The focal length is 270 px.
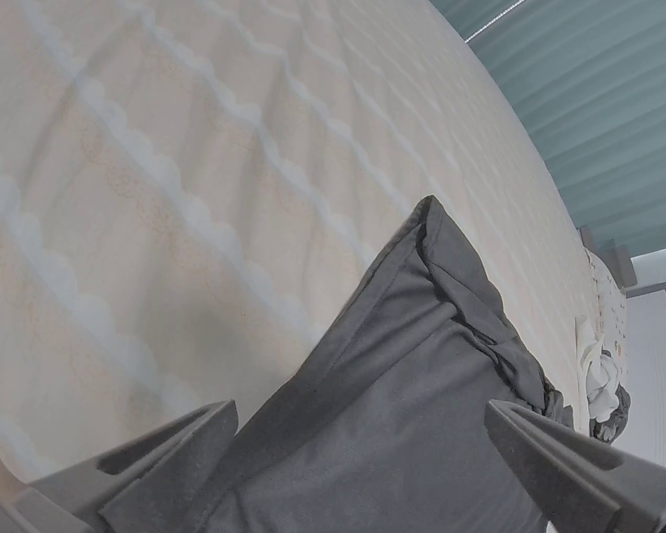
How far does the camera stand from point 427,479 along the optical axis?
171 millimetres

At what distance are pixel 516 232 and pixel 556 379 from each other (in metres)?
0.303

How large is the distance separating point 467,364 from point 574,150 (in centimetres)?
161.0

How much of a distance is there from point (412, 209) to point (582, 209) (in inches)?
70.39

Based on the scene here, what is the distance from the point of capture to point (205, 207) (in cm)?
14.6

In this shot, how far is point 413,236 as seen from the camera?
232 millimetres

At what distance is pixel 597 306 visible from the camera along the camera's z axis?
2.882 feet

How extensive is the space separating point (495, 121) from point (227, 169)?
73.1 cm

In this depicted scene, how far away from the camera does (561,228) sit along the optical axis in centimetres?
76.5

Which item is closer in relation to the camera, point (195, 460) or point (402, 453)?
point (195, 460)

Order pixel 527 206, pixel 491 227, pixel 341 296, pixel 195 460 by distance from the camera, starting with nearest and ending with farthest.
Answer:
pixel 195 460 < pixel 341 296 < pixel 491 227 < pixel 527 206

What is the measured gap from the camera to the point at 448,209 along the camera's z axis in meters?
0.292

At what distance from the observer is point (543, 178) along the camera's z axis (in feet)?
2.651

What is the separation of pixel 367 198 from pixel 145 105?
0.177 meters

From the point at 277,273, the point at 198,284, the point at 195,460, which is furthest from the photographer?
the point at 277,273

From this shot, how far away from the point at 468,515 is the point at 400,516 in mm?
105

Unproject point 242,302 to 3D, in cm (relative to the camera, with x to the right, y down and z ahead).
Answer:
(-5.0, 2.0, 14.6)

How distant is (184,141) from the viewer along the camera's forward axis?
14.8 cm

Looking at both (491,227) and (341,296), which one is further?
(491,227)

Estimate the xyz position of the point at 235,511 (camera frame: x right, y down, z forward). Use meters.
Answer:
(-0.053, 0.124, 0.104)

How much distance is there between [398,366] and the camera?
0.616 feet

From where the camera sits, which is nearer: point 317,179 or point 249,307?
point 249,307

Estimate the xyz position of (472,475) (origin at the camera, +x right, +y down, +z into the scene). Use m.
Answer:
(0.133, 0.205, 0.200)
